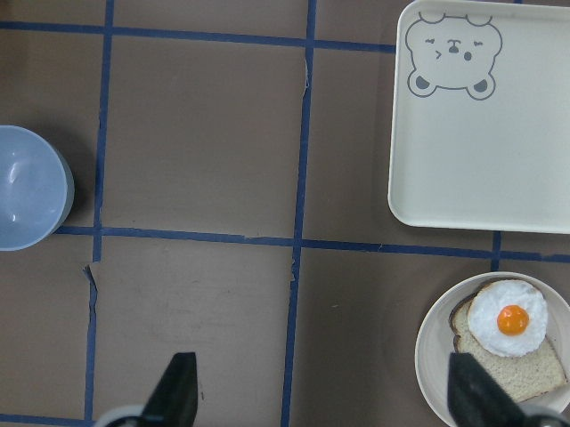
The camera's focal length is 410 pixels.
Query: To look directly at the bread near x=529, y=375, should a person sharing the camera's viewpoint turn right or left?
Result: right
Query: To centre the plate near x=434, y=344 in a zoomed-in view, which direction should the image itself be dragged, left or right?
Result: left
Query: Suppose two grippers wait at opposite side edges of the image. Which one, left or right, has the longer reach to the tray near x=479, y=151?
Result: left
